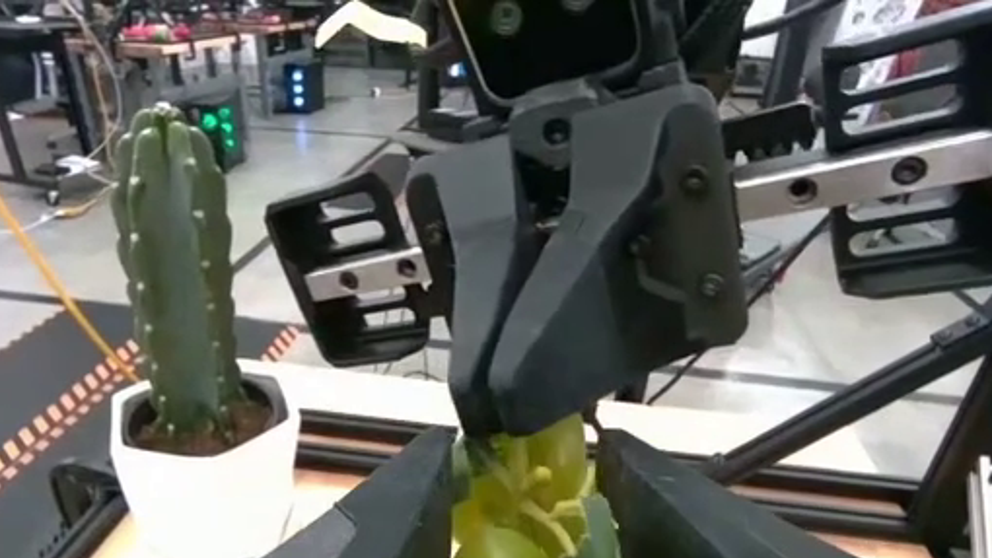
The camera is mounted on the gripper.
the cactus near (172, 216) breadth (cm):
6.4
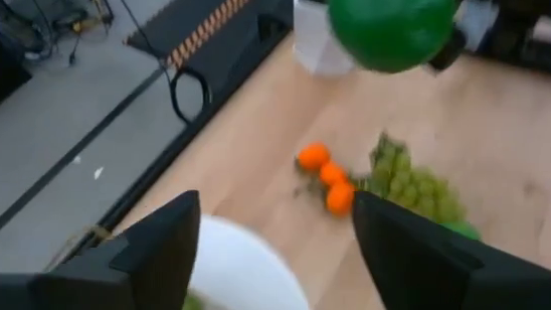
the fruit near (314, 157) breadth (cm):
4.7
